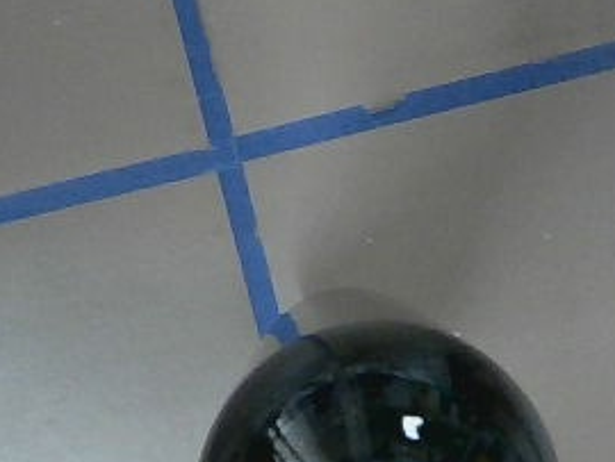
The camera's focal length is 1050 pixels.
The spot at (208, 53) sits 15 inches from the camera.
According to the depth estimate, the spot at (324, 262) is 16 inches from the camera.
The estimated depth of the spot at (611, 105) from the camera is 16 inches.
